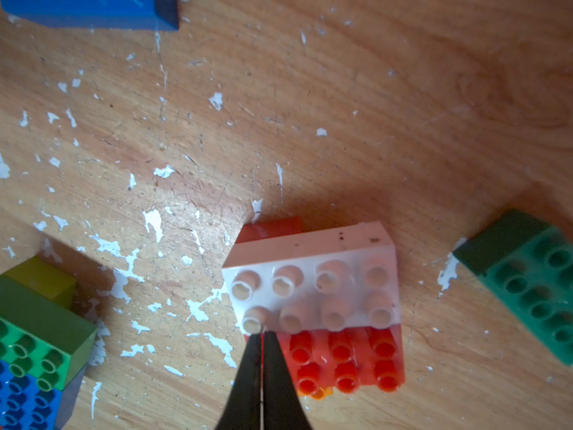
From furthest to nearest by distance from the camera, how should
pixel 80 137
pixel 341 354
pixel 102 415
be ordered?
1. pixel 102 415
2. pixel 80 137
3. pixel 341 354

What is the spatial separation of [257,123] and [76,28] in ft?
0.316

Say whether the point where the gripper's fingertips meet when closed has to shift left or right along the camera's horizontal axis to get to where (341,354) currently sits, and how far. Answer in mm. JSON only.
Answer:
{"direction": "right", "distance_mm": 30}

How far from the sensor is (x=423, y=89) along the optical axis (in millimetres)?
107

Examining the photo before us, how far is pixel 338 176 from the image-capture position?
0.393ft

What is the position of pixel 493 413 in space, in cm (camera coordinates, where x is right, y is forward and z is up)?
(12.6, 16.3, -11.3)

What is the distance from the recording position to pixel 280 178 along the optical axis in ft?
0.400

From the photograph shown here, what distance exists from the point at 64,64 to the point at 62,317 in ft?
0.424

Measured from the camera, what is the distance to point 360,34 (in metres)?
0.101

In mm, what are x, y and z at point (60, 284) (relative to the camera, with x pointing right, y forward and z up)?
(-145, 142, -42)

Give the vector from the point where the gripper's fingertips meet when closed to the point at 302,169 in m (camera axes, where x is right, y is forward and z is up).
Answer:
(0.016, 0.024, 0.070)

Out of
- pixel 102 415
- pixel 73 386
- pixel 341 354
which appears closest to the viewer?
pixel 341 354

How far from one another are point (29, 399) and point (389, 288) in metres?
0.213

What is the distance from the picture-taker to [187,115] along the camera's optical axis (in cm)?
11.4

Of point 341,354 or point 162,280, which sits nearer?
point 341,354

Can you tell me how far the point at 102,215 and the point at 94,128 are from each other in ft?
0.153

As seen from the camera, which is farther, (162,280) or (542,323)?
(162,280)

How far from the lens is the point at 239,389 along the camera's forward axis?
0.068 meters

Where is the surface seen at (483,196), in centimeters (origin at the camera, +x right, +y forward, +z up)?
(9.0, 12.0, 0.8)

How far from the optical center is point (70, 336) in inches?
4.89

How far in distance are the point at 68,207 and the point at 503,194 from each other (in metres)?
0.231

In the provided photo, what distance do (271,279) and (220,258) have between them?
58mm

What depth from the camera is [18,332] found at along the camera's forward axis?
11.6 cm

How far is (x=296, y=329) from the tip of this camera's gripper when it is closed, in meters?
0.015

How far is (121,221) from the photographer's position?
13.5 cm

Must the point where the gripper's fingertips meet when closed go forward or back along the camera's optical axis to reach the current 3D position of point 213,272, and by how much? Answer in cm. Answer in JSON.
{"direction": "forward", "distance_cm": 4.7}

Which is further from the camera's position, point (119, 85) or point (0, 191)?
point (0, 191)
